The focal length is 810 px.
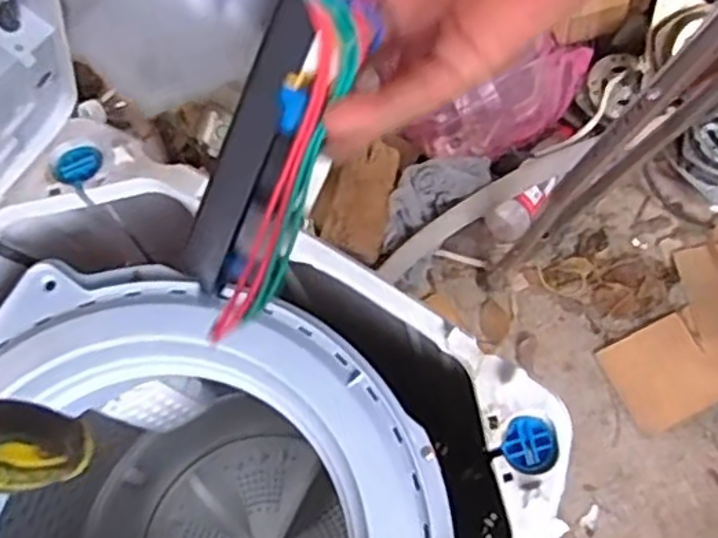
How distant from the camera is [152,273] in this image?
0.586 meters

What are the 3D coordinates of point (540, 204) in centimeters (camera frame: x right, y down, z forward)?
(27.2, -9.7, 119.1)

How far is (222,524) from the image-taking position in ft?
2.891

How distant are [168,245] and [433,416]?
56.9cm

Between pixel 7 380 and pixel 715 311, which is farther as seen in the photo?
pixel 715 311

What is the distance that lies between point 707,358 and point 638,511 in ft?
0.805

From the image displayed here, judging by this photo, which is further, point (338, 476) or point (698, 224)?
point (698, 224)

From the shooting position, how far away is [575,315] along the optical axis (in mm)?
1188

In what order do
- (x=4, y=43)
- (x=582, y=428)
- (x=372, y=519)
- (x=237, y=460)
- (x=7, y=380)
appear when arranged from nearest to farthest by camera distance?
1. (x=4, y=43)
2. (x=372, y=519)
3. (x=7, y=380)
4. (x=237, y=460)
5. (x=582, y=428)

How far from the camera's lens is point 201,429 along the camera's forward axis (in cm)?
90.1

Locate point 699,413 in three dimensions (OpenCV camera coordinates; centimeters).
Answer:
(49.1, 20.9, 112.8)

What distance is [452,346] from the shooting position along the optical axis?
0.514 metres

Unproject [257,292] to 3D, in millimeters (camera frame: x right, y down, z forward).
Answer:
(-37, 9, 302)

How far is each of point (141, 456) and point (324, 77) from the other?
0.684 metres

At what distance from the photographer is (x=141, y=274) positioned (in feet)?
1.928

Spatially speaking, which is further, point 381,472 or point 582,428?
point 582,428

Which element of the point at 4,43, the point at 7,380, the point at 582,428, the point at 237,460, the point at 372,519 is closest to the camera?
the point at 4,43

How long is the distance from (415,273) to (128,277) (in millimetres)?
675

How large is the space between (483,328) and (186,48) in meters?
0.893

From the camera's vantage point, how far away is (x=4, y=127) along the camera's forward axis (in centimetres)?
53.3

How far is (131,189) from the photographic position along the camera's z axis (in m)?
0.593

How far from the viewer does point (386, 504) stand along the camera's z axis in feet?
1.702

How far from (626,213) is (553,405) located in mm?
812
